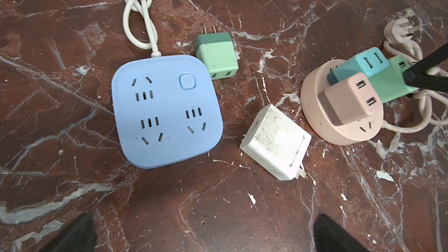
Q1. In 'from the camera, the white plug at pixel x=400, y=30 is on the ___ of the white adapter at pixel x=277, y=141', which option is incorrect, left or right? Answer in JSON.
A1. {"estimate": "left"}

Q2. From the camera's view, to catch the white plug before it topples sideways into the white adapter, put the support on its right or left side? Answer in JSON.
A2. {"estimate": "left"}

